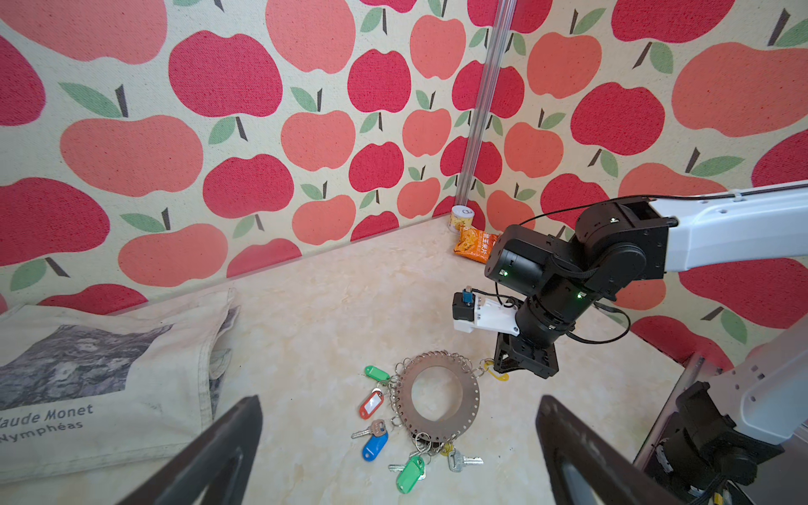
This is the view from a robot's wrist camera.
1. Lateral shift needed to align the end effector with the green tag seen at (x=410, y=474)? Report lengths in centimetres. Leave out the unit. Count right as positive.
+2.2
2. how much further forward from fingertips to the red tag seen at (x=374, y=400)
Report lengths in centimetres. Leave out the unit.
25.6
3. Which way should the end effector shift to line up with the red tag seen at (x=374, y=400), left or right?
left
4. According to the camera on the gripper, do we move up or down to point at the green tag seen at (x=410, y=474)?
down
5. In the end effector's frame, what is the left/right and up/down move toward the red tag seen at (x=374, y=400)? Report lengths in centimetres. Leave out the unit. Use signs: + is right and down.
(-3.4, +34.0)
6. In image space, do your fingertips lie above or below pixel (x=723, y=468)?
above
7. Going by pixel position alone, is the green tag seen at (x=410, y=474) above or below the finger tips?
below
